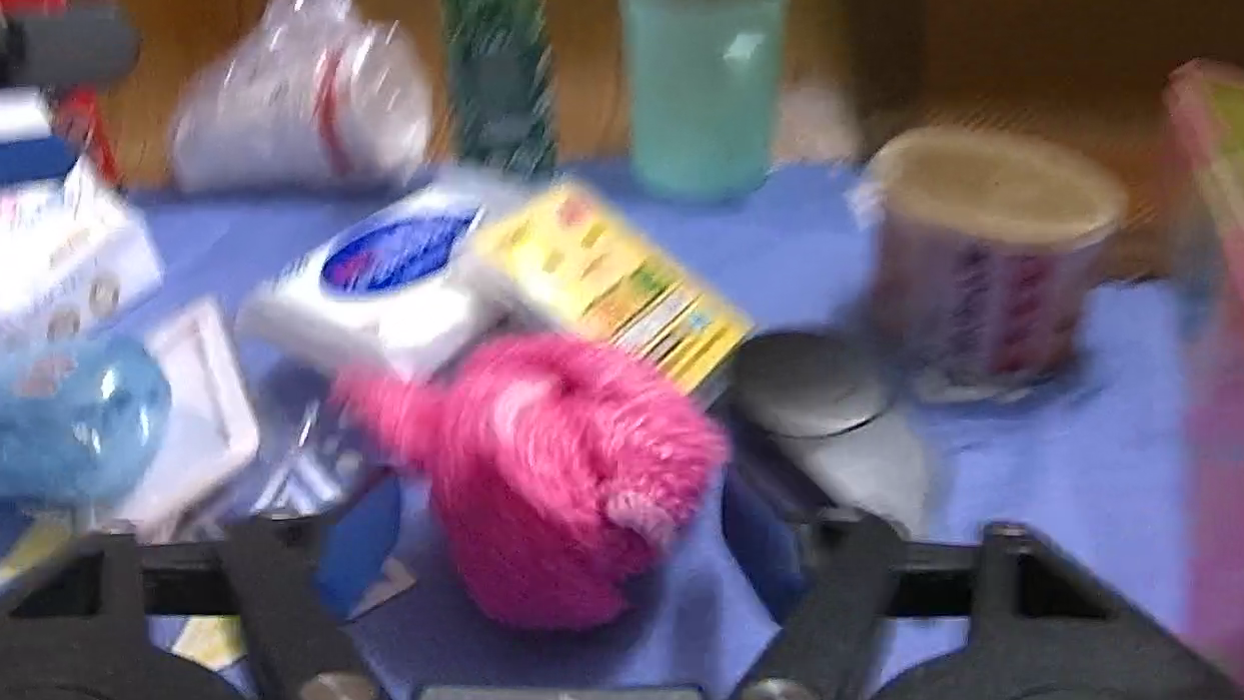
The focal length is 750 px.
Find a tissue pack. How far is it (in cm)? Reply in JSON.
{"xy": [7, 270], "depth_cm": 25.8}
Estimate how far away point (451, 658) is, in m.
0.152
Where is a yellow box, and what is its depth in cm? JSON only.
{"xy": [616, 281], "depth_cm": 22.7}
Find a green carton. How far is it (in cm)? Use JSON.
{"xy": [497, 59], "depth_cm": 32.0}
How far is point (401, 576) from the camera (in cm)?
17.4
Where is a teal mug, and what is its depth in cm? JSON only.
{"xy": [701, 81], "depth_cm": 31.5}
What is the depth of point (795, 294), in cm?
26.2
